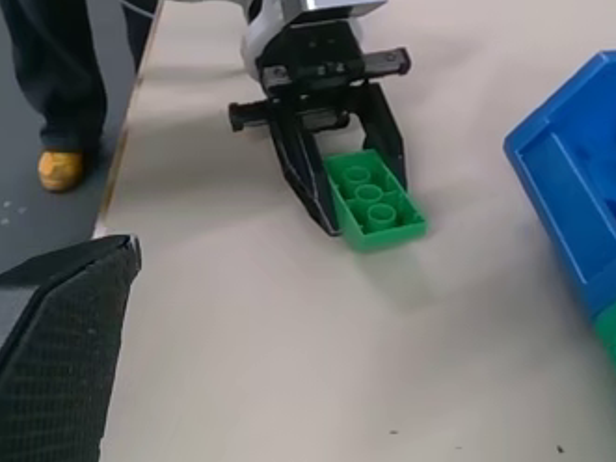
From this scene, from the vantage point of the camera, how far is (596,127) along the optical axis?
1.090ft

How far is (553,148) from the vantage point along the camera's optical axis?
1.046ft

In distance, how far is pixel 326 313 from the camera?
12.81 inches

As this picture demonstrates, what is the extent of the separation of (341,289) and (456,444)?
0.304 feet

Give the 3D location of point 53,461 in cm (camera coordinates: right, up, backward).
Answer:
(-2.5, -2.3, -7.6)

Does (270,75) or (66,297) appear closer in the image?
(66,297)

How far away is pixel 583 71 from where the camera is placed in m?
0.323

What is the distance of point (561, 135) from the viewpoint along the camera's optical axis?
33.1 centimetres

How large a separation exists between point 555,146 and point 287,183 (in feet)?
0.473

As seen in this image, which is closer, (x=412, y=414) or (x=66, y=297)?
(x=66, y=297)

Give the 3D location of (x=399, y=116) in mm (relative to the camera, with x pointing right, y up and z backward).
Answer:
(56, 70, -446)

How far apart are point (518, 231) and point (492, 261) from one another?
0.083 feet

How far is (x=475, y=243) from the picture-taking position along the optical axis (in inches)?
13.88

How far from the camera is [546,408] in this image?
27.8 cm

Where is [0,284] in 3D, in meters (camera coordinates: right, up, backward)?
(-0.031, -0.005, -0.078)

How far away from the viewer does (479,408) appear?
281mm

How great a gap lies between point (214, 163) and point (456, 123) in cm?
14.6

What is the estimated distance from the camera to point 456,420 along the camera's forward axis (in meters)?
0.278

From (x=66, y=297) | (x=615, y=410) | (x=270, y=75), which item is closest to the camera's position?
(x=66, y=297)

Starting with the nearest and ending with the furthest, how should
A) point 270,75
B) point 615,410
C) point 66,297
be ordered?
point 66,297, point 615,410, point 270,75

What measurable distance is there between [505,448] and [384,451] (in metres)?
0.044

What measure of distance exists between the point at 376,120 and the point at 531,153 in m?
0.084

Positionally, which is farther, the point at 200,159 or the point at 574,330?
the point at 200,159
